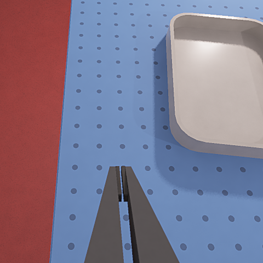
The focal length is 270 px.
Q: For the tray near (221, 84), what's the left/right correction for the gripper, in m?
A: right by 0.175
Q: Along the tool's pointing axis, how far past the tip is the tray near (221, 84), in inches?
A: 10.9
